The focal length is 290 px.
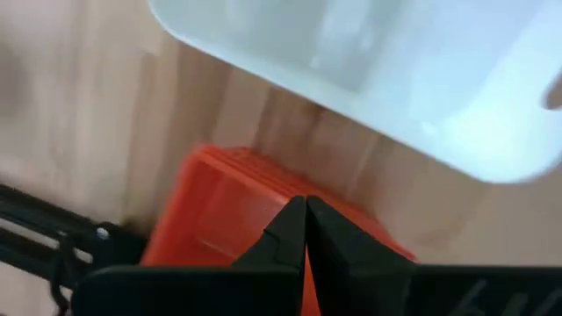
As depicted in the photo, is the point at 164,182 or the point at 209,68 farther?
the point at 164,182

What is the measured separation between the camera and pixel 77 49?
239 mm

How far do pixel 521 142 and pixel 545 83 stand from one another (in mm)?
43

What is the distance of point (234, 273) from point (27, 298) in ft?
1.500

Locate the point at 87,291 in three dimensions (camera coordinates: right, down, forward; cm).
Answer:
(-2.3, 1.6, 3.4)

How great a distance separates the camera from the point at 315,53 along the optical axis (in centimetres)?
21.3

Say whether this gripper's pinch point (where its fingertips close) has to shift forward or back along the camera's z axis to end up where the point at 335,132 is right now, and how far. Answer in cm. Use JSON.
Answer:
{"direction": "forward", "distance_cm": 12.2}

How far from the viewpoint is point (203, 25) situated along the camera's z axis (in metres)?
0.219

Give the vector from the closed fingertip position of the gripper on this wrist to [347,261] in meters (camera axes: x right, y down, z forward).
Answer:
(0.003, 0.002, -0.049)

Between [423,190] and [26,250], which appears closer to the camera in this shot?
[423,190]

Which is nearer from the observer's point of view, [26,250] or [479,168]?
[479,168]

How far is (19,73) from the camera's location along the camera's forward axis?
25.2 cm

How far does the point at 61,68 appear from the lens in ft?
0.809

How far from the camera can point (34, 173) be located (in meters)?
0.286

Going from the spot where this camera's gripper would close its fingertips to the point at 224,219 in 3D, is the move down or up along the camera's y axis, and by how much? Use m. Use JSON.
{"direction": "down", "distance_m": 0.036}

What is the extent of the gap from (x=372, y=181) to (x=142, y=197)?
0.714 ft

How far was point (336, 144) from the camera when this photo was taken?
0.769 ft

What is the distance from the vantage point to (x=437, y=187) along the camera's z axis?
0.234m

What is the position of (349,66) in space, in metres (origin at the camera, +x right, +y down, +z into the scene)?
(0.050, -0.071, 0.213)

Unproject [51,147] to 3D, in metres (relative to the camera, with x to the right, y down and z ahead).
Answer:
(-0.225, -0.013, 0.273)

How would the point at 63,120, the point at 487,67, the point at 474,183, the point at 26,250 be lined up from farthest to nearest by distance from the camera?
the point at 26,250 > the point at 63,120 > the point at 474,183 > the point at 487,67

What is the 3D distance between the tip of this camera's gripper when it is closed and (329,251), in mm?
39

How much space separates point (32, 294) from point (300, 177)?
356 mm

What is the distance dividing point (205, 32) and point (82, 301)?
8.76 inches

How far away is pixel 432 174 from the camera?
0.231 metres

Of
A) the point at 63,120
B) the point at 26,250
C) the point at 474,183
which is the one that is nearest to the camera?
the point at 474,183

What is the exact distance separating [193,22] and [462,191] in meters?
0.255
